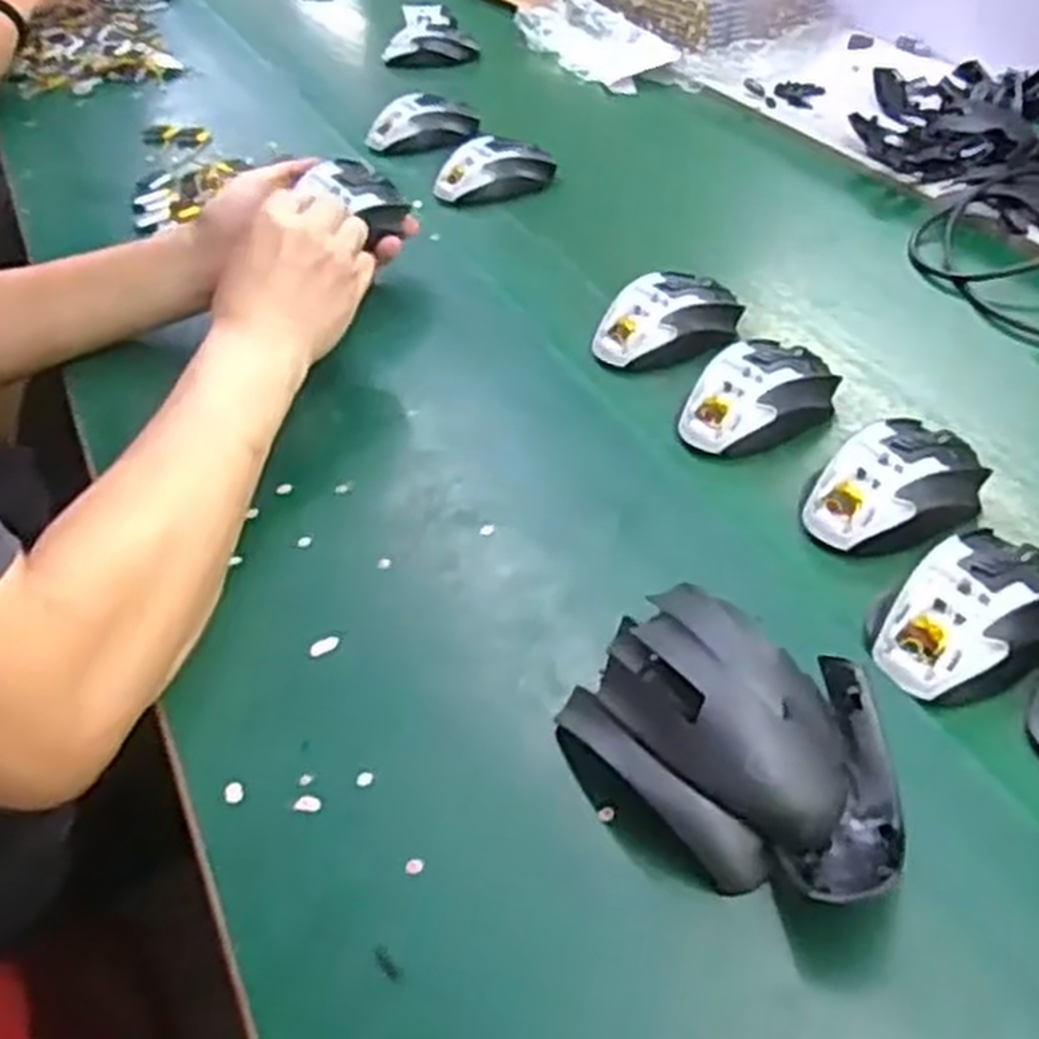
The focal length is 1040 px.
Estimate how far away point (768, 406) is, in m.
0.652
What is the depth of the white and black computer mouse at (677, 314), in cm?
74.7
